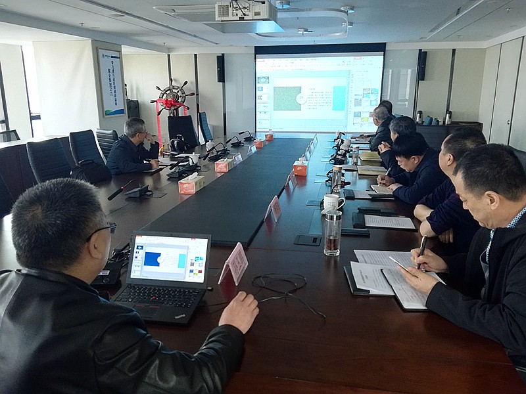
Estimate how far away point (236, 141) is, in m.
5.321
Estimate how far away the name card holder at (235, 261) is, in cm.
161.9
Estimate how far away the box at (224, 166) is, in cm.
371.2
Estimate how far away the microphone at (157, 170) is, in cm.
322.8
